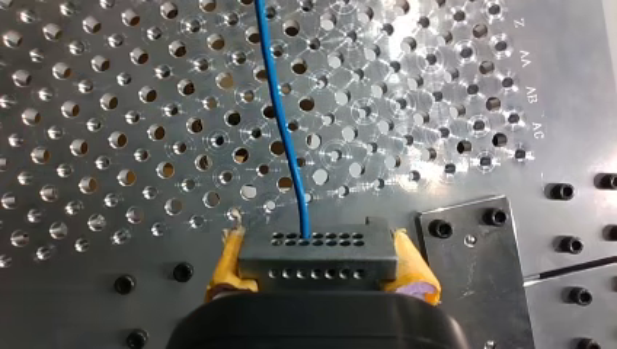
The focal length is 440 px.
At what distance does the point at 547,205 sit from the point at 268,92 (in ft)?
0.55

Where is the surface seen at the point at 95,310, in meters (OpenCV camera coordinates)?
(-0.113, 0.065, 0.232)

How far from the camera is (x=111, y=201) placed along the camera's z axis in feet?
0.76

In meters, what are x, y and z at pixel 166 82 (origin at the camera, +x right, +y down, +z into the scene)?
(-0.075, -0.055, 0.229)

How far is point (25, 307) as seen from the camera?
0.753ft

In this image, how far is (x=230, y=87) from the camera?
0.23 metres

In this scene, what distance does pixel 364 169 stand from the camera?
23.8 cm

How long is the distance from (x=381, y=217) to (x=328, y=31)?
10.4cm

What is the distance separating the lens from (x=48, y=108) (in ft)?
0.74

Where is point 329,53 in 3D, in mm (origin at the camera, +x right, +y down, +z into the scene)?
(10, -71, 234)

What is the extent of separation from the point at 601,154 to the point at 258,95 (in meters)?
0.19

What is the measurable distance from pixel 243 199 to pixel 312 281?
134 mm

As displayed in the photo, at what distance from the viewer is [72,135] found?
0.746ft

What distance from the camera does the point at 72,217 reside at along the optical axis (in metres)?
0.23

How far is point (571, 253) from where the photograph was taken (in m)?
0.25

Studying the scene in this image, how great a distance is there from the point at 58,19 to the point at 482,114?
0.23 meters

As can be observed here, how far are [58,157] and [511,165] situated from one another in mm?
242

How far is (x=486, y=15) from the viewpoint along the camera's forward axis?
23.9cm
